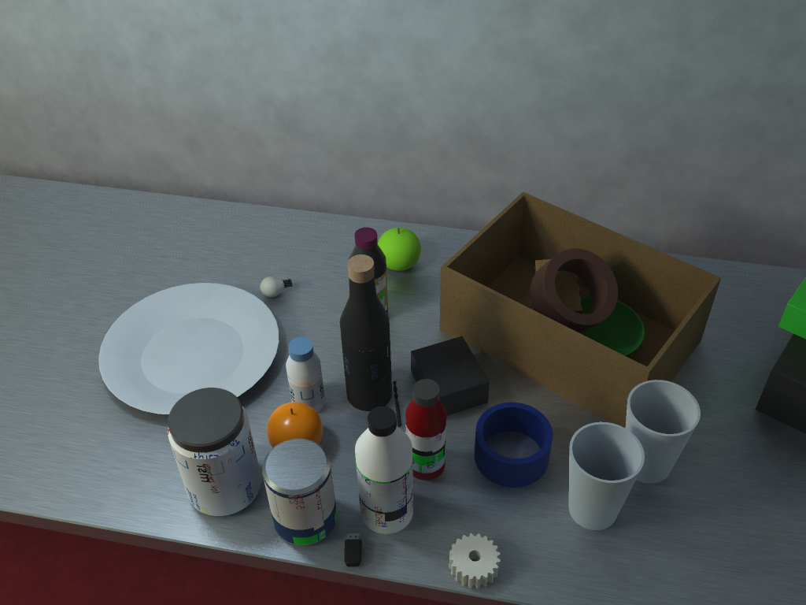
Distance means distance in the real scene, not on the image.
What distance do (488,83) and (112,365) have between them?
2.397 ft

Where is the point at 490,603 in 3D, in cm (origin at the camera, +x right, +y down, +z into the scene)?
(9.6, 32.9, 98.2)

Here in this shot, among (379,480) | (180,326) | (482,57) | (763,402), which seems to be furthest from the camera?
(482,57)

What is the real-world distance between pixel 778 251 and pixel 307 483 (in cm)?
101.7

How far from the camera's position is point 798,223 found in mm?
1521

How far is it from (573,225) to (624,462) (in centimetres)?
37.7

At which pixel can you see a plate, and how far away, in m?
[187,345], 1.243 m

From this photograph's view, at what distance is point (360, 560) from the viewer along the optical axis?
1001 mm

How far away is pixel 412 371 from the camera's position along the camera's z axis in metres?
1.20

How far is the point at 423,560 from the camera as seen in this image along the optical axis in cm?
100.9

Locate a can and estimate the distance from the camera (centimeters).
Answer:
(300,491), 94.9 centimeters

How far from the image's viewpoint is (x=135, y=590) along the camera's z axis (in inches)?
64.55

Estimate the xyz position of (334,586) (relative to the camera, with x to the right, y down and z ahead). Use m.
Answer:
(-0.126, 0.518, 1.638)

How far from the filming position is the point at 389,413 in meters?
0.93

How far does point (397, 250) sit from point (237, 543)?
48.3 cm

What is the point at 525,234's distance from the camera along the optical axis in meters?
1.33

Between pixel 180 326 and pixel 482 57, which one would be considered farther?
pixel 482 57

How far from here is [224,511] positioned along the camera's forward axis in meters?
1.04

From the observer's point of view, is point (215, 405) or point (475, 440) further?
point (475, 440)
